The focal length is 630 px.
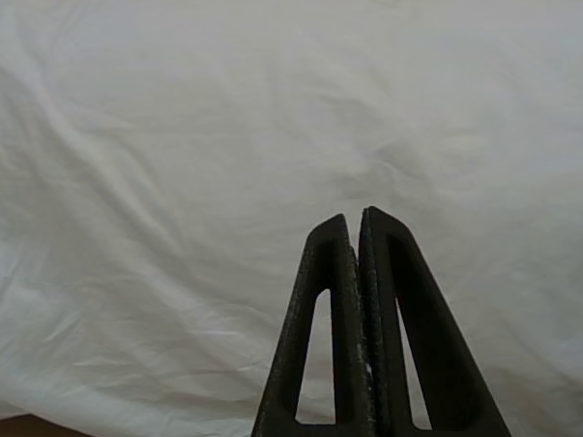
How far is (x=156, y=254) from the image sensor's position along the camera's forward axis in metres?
0.559

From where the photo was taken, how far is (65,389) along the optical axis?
634 millimetres

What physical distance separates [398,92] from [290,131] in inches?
3.69

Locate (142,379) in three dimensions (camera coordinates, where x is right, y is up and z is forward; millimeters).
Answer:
(-149, -161, 627)

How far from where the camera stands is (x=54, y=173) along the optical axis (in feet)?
1.817

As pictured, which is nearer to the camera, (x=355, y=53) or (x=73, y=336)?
(x=355, y=53)

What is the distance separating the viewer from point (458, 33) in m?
0.542

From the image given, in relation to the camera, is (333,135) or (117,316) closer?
(333,135)

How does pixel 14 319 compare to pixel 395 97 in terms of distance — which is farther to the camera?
pixel 14 319

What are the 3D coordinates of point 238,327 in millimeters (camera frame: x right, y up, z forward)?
(-48, -99, 574)

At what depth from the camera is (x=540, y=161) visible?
508mm

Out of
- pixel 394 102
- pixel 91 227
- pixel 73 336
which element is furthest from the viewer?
pixel 73 336

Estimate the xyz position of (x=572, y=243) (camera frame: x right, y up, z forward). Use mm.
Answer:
(229, -20, 513)

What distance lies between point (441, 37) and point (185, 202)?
10.09 inches

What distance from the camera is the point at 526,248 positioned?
1.696ft

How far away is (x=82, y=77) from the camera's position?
0.547 meters

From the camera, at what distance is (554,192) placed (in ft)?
1.663

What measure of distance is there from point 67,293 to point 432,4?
42.6cm

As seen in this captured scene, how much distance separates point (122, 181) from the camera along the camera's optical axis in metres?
0.546

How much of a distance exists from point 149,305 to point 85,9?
272 millimetres

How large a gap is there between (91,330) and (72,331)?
1.9 centimetres

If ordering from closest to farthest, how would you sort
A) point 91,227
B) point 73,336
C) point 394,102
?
1. point 394,102
2. point 91,227
3. point 73,336

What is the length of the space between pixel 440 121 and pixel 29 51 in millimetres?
353
